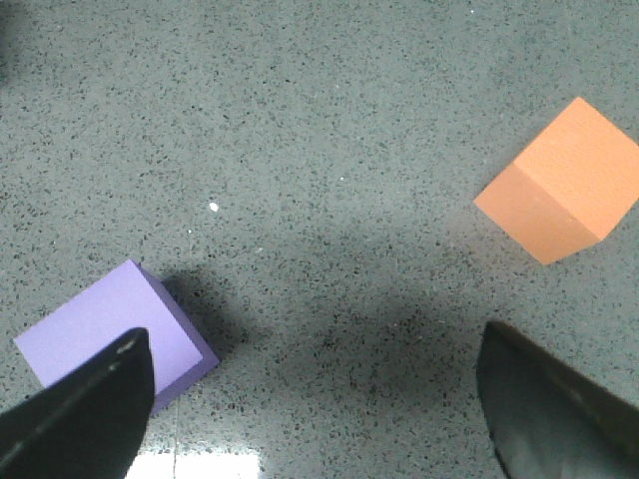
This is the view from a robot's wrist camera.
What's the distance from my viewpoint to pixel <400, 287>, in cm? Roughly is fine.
about 30 cm
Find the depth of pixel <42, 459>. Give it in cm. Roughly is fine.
about 7 cm
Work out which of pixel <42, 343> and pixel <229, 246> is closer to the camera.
pixel <42, 343>
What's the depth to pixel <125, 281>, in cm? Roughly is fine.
about 23 cm
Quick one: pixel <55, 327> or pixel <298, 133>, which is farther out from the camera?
pixel <298, 133>
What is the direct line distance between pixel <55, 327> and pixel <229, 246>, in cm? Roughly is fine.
about 11 cm
